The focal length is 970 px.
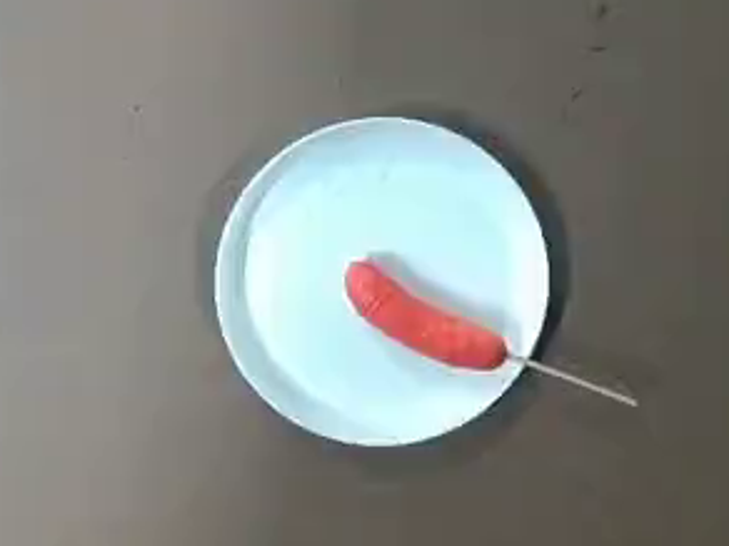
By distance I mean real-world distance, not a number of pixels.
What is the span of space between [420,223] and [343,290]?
58 millimetres

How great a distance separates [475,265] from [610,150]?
0.098m

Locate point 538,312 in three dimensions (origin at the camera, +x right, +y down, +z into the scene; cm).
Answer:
(9.5, 2.2, 55.6)

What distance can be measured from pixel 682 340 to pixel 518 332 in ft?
0.314

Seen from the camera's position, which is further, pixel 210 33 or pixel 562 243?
pixel 562 243

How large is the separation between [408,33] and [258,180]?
117 millimetres

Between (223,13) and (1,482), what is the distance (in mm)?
303

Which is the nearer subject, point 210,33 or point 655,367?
point 210,33

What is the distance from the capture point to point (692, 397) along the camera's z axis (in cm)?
58.1

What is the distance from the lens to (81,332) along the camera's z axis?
547 millimetres

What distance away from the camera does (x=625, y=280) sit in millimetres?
568

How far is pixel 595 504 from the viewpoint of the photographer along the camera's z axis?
58.6 cm

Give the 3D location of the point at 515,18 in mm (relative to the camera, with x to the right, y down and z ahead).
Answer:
(82, -141, 542)

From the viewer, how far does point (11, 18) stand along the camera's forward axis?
0.518 meters

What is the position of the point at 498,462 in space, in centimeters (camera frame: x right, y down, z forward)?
(7.6, 11.0, 57.8)

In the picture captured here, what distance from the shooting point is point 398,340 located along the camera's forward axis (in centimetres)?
54.0

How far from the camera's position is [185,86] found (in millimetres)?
532

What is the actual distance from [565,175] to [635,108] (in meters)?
0.053

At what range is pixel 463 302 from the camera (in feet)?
1.830

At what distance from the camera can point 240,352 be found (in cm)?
54.5
